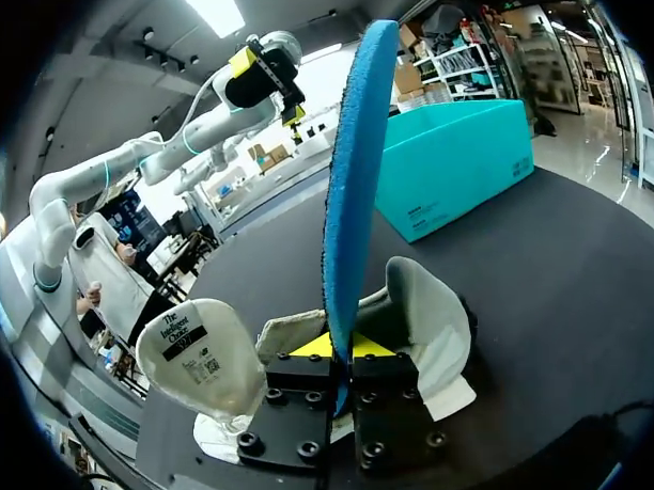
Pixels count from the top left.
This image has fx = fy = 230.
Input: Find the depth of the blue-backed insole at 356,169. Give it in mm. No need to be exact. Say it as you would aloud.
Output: Sixty-eight millimetres
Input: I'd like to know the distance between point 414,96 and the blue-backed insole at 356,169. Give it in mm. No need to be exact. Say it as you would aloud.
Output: Two thousand six hundred eighty-six millimetres
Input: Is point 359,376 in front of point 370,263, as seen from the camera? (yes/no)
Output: Yes
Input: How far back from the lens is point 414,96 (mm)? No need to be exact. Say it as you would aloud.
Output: One thousand nine hundred seventy-three millimetres
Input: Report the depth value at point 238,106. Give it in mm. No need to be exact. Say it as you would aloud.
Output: Two hundred ninety-three millimetres
